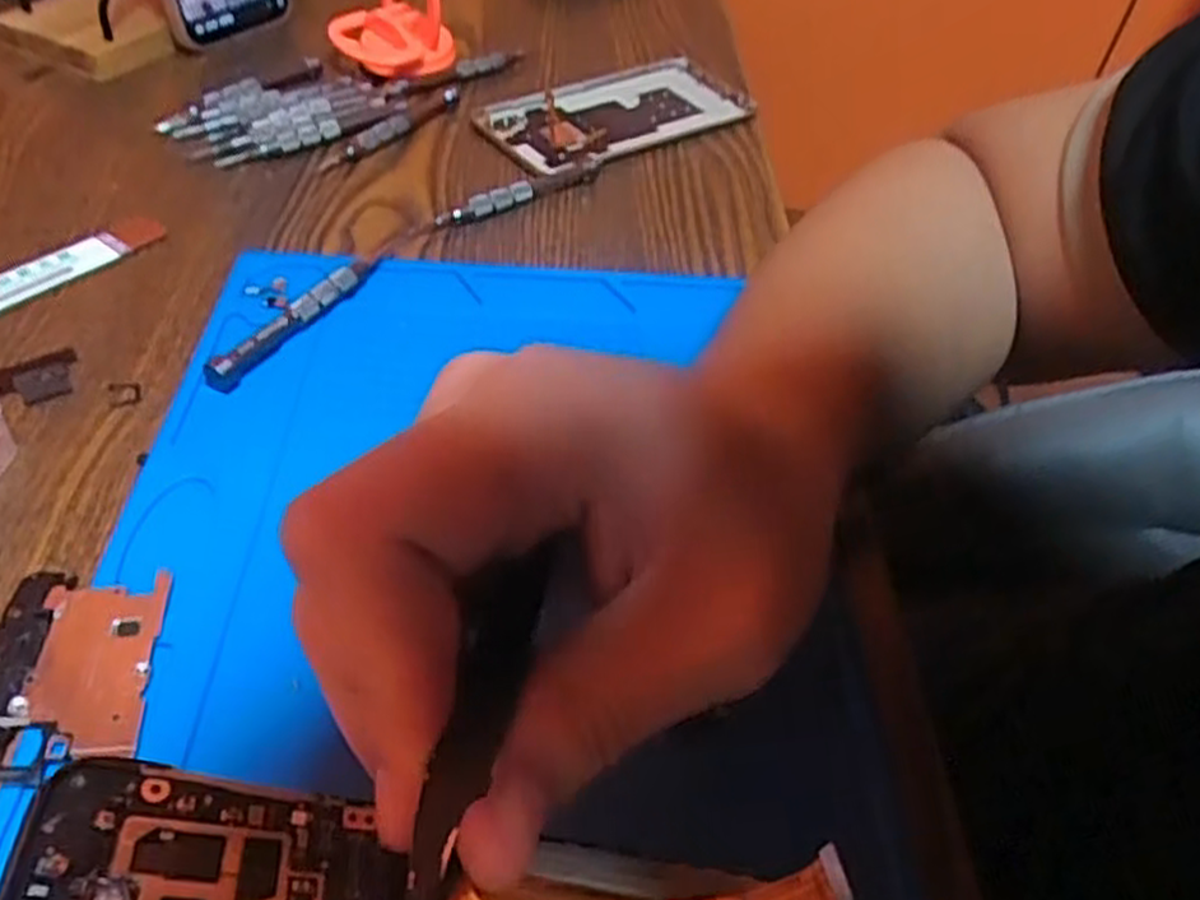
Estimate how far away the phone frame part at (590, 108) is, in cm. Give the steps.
Opposite edges: (496, 145), (729, 88)
Physical size across the line of sight ≈ 13.2 cm
Size in the image = √((729 − 496)² + (145 − 88)²) = 240 px
Focal length ≈ 920 px
Depth = focal length × physical size / size in the image = 920 × 13.2 / 240 = 50.6 cm
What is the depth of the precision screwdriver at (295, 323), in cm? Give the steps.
Opposite edges: (213, 388), (377, 258)
Physical size across the line of sight ≈ 8.2 cm
Size in the image = √((377 − 213)² + (388 − 258)²) = 209 px
Depth = focal length × physical size / size in the image = 920 × 8.2 / 209 = 36.1 cm
